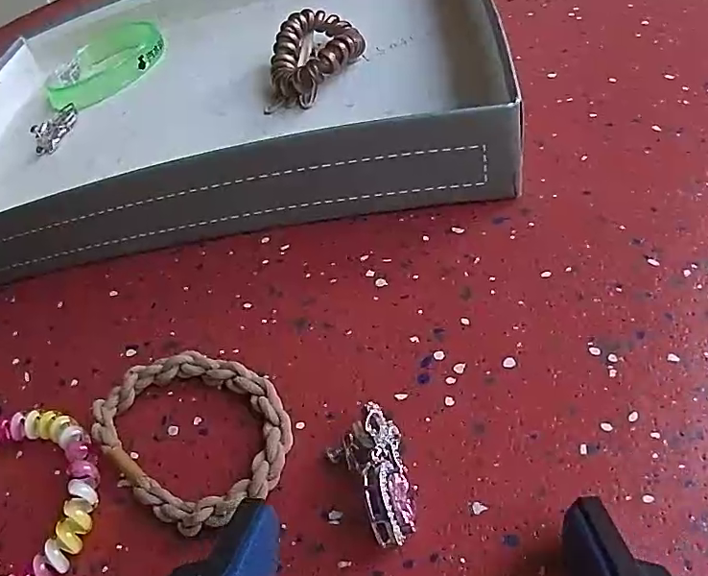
<question>Would you say the surface at (198, 507) lies more than 8 cm from where the camera is?
(A) No (B) Yes</question>
<answer>(B)</answer>
<question>what depth is the surface at (700, 450) at
(A) 12.1 cm (B) 24.3 cm</question>
<answer>(A)</answer>
<question>Tell me the distance between the camera and the surface at (82, 519).
(A) 13.9 cm (B) 94.0 cm (C) 49.7 cm (D) 26.3 cm</question>
<answer>(A)</answer>
<question>What's the 3D distance the surface at (198, 507) to the surface at (700, 450)?
(A) 12.4 cm (B) 17.7 cm</question>
<answer>(A)</answer>
